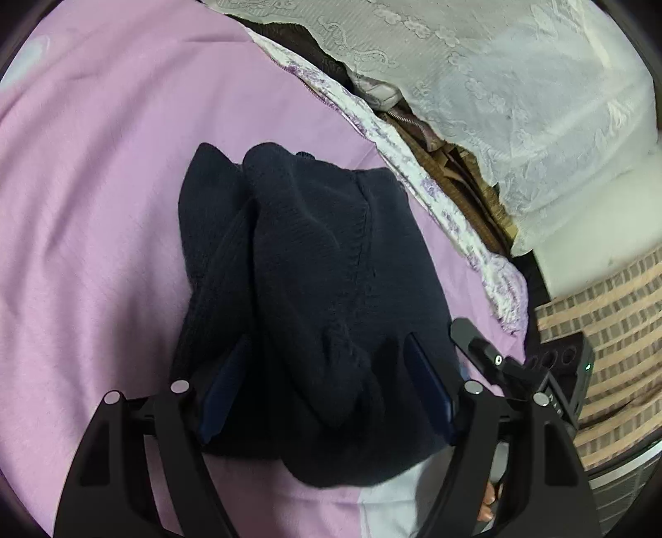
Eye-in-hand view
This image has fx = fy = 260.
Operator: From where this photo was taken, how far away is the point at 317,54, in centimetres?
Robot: From the lens, the point at 317,54 is about 34.9cm away.
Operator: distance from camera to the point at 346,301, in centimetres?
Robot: Along the camera's viewing axis, the point at 346,301 is 11.5cm out.
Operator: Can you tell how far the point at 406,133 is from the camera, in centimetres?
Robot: The estimated depth of the point at 406,133 from the camera is 47.8cm.
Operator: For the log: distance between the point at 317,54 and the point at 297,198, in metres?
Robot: The actual distance between the point at 317,54 and the point at 297,198 is close to 0.443m.
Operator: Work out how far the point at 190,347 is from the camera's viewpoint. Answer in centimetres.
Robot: From the viewpoint of this photo, the point at 190,347 is 9.4cm away.
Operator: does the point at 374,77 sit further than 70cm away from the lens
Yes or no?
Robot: No
